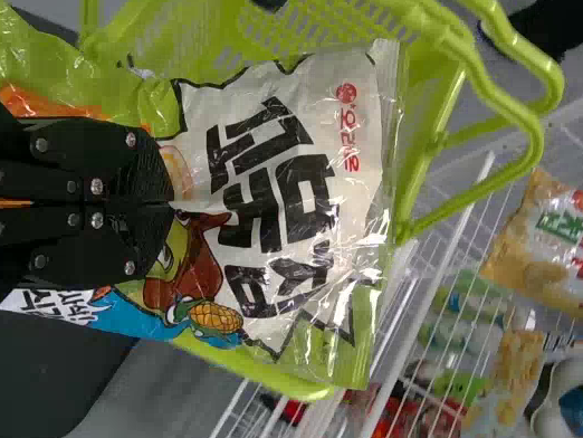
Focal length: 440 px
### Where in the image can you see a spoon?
I can't find the spoon in this picture.

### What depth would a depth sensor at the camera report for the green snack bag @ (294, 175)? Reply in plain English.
181 mm.

